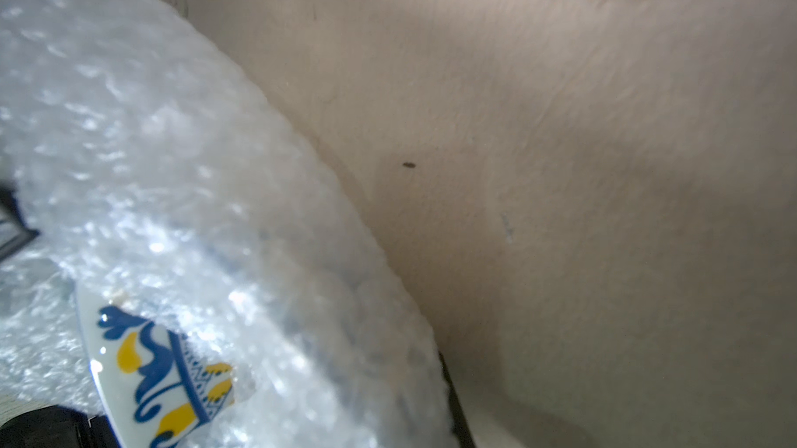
The planar move that aligns the end effector with the bubble wrap near [124, 94] is six centimetres left and eight centimetres up.
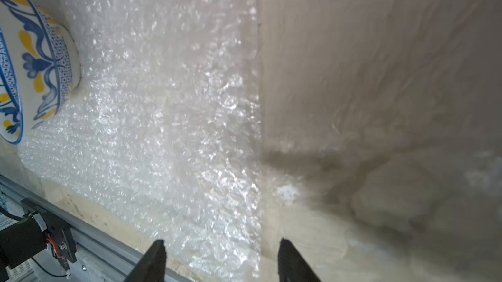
The planar move that aligns the end effector with the bubble wrap near [149, 142] is six centimetres left and zero centimetres up.
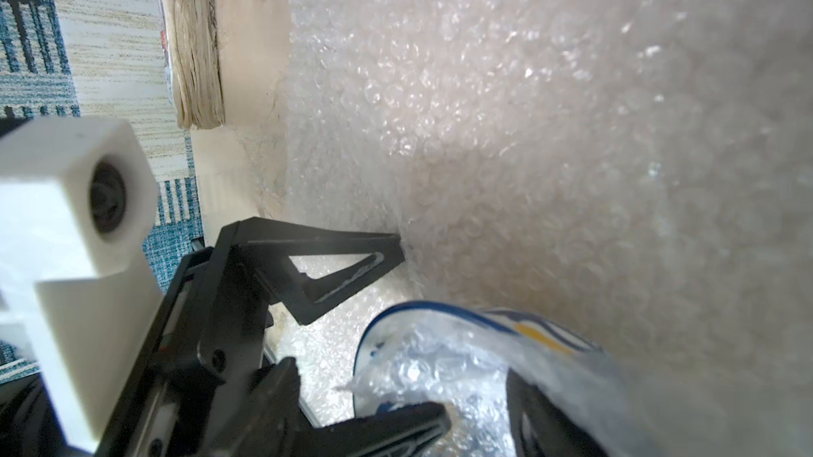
The planar move that aligns the end effector with the bubble wrap near [575, 88] is five centimetres right and seven centimetres up.
